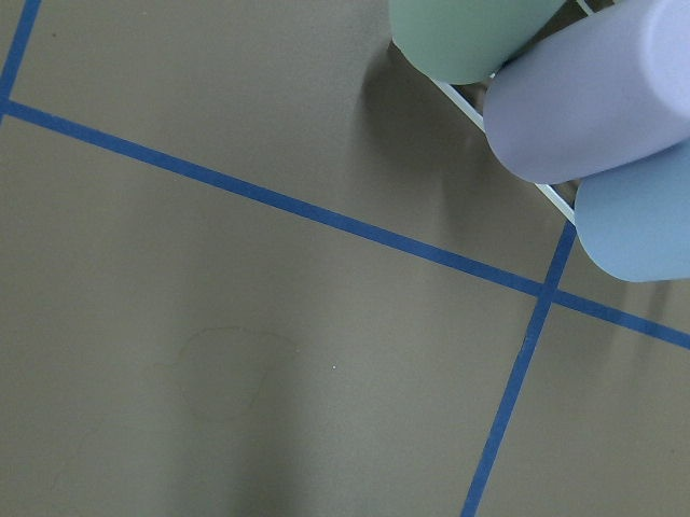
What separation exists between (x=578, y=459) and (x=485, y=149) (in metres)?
0.228

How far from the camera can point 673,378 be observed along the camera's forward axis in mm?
349

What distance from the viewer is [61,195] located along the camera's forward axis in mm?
339

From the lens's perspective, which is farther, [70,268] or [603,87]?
[70,268]

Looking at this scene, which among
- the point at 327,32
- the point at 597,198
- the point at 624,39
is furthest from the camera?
the point at 327,32

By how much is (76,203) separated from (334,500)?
0.273m

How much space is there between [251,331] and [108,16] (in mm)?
235

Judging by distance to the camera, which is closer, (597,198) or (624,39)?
(624,39)

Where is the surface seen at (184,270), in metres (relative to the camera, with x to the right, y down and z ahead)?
(-0.110, 0.010, 0.342)

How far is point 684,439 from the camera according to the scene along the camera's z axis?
350 millimetres

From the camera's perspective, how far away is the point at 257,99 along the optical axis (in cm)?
33.9

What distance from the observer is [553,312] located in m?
0.346

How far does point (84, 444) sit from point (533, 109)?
0.354 meters

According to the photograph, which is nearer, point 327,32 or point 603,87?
point 603,87

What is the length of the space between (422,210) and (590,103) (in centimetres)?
14.8

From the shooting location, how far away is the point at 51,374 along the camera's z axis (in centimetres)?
34.3

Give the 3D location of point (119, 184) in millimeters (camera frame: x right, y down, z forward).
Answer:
(-154, -49, 339)

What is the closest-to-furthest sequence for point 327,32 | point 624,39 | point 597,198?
1. point 624,39
2. point 597,198
3. point 327,32

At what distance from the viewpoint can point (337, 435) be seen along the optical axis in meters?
0.347

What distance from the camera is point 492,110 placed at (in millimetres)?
270

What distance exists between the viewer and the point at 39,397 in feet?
1.127

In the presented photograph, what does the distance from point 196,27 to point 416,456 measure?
33.2cm

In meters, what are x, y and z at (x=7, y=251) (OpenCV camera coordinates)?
(-0.232, -0.004, 0.340)
